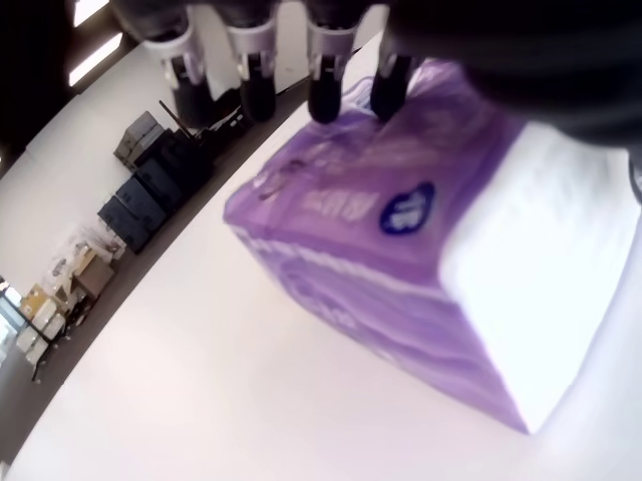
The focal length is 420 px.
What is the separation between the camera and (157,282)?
0.431 meters

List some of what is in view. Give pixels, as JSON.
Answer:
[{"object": "tissue pack", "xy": [401, 252]}]
